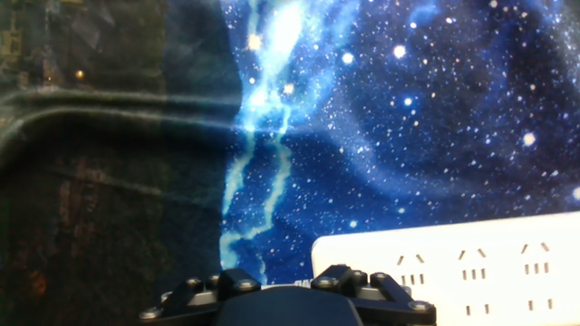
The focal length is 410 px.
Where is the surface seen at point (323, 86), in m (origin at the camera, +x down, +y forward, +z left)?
(-0.056, 0.316, -0.023)

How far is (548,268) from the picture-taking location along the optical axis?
0.917 feet

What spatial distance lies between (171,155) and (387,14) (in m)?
0.201

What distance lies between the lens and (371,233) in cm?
30.8

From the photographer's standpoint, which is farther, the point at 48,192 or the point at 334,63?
the point at 48,192

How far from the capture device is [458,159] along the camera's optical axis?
0.309 m

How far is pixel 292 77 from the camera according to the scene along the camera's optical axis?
31.8 cm

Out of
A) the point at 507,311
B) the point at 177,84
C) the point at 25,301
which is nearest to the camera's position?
the point at 507,311

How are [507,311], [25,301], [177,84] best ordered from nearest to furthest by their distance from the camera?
1. [507,311]
2. [177,84]
3. [25,301]

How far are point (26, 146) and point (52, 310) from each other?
0.140 metres

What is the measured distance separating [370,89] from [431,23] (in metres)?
0.065

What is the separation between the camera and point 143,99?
0.330m

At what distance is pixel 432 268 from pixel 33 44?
1.183 ft

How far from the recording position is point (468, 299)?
0.938 ft

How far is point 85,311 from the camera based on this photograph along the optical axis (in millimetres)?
347

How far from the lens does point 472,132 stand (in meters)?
0.307

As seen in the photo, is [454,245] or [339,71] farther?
[339,71]

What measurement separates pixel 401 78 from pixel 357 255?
13.7 centimetres

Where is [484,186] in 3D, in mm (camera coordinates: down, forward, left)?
(20, 307, -143)

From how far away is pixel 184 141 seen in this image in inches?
12.94

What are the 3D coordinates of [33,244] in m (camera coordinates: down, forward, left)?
(0.073, 0.349, 0.220)

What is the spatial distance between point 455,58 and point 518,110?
60mm
